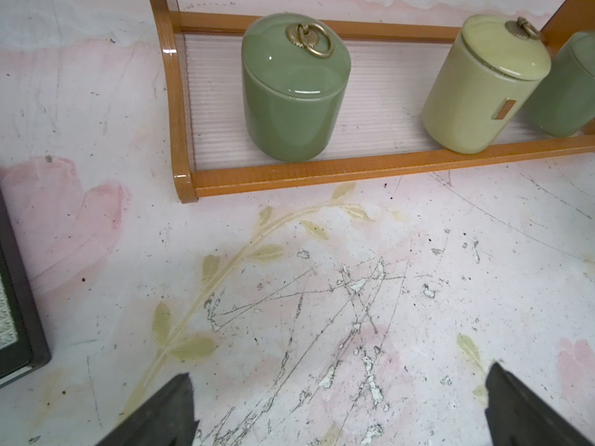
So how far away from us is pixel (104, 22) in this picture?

325 mm

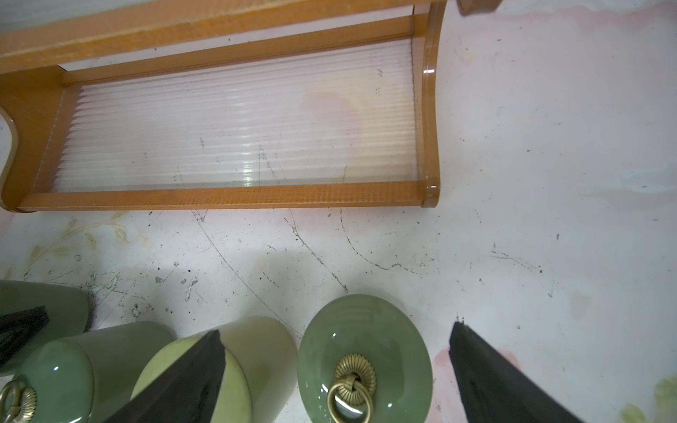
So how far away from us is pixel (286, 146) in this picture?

263 mm

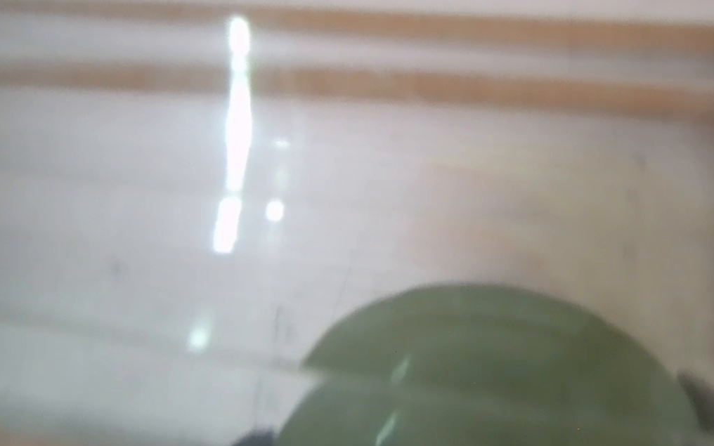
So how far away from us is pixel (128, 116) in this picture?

246 mm

